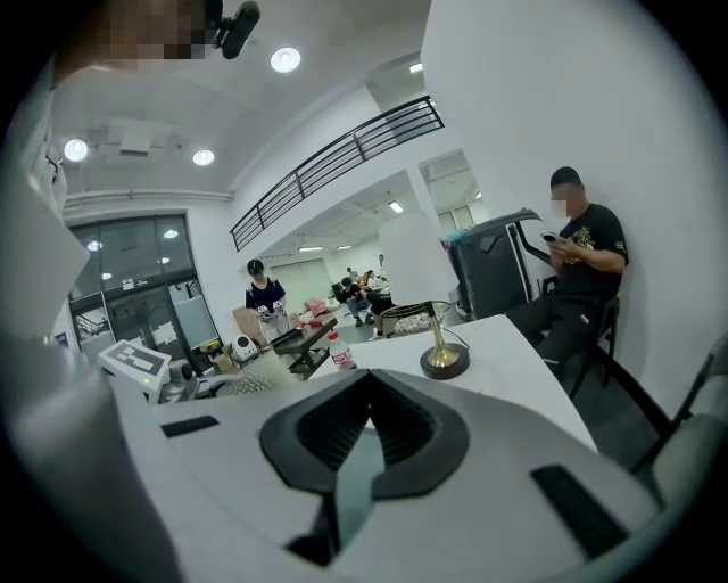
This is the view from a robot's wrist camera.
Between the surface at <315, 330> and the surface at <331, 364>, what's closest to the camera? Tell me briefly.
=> the surface at <331, 364>
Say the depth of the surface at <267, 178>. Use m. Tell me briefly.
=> Approximately 3.60 metres.
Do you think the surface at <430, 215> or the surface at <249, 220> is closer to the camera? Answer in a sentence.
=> The surface at <430, 215> sits closer.
